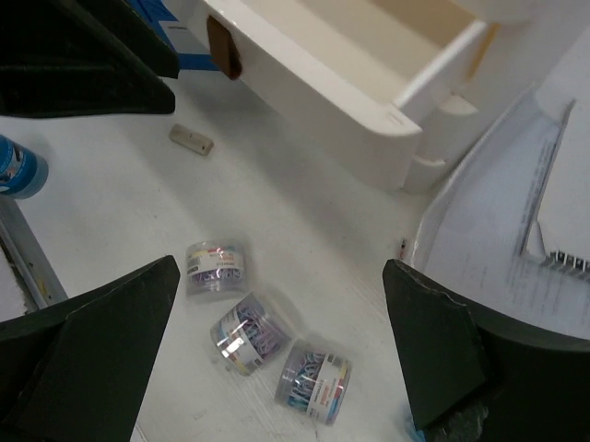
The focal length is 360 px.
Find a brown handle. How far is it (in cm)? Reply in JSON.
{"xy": [222, 46], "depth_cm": 21.9}
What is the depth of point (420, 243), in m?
0.354
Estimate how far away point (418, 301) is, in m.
0.110
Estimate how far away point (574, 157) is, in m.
0.354
